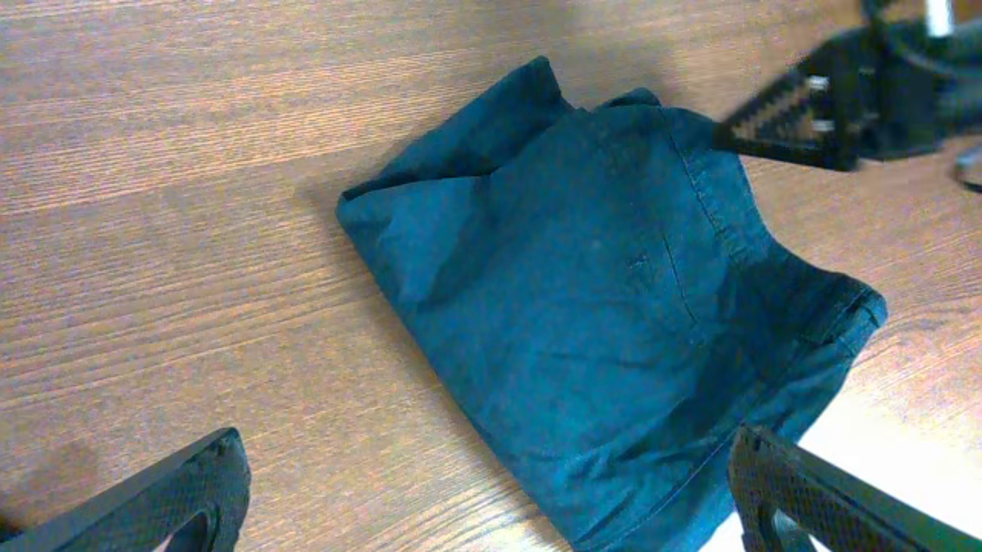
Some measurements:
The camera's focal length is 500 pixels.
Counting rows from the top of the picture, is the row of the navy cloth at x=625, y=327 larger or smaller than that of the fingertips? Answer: The row number is smaller for the navy cloth at x=625, y=327.
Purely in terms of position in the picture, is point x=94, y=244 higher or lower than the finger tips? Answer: Point x=94, y=244 is higher in the picture.
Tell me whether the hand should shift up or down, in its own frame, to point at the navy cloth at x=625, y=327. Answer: It's down in the gripper's frame.
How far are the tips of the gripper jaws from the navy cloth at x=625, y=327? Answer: My estimate: 26.4 cm.
